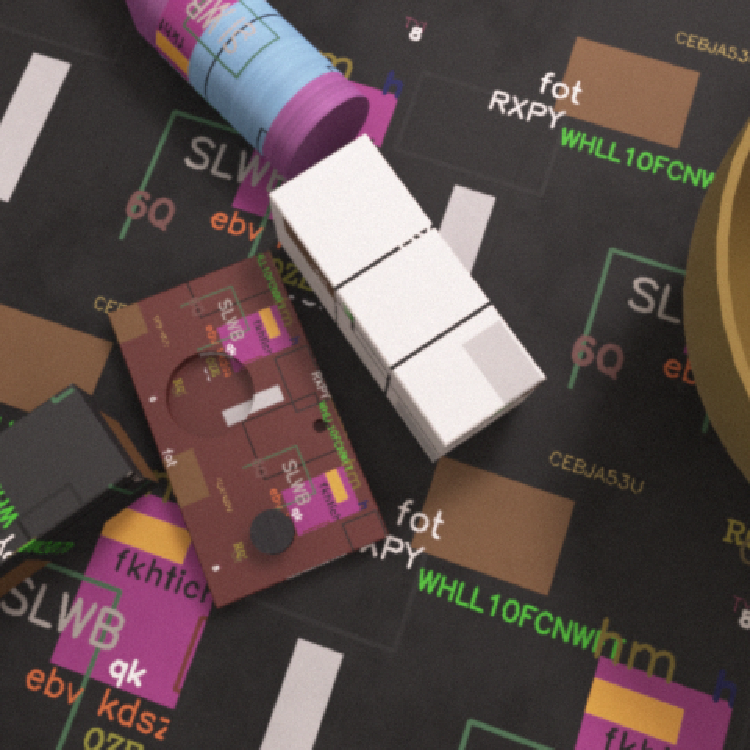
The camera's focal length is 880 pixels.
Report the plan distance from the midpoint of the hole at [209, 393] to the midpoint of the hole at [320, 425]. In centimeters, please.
5

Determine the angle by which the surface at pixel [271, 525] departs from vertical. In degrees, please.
90

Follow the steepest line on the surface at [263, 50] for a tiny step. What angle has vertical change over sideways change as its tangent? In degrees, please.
1

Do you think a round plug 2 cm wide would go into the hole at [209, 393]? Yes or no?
Yes.

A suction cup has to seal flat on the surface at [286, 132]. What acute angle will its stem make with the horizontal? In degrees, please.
49

